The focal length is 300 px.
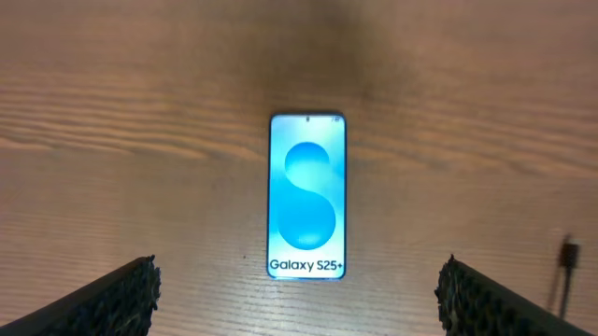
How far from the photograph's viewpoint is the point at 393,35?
1.007 feet

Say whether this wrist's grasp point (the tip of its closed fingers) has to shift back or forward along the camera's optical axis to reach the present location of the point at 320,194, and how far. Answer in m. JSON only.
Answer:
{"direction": "forward", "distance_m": 0.192}

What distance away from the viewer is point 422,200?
29.7cm

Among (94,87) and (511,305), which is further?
(94,87)

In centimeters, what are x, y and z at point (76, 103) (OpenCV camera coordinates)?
(-22.8, -6.6, 30.4)

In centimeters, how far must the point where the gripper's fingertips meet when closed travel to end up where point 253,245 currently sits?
20.8

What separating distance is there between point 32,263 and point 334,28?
379 mm

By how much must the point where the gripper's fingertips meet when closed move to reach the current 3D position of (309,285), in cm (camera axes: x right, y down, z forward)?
(0.9, 7.9, 19.6)

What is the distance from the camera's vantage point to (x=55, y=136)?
0.989ft

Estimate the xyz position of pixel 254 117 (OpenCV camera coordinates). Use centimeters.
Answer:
(-4.7, -5.1, 30.2)

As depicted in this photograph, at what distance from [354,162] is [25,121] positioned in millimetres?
333

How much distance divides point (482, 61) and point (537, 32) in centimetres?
6.6

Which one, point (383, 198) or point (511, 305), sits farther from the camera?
point (383, 198)

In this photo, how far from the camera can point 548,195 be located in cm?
29.7

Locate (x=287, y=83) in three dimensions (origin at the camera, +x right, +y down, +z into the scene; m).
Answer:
(-0.015, -0.085, 0.304)

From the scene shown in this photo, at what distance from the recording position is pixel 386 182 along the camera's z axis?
0.976ft

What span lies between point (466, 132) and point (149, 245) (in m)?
0.332

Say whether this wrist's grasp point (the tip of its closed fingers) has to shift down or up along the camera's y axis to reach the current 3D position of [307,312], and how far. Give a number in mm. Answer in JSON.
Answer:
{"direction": "down", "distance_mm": 104}

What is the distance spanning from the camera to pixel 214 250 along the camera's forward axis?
0.965 feet

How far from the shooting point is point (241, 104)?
0.303 metres

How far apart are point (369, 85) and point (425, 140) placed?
0.078 metres

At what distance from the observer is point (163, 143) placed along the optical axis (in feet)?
0.987

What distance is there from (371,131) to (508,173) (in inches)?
5.61

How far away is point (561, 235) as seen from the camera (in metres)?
0.294
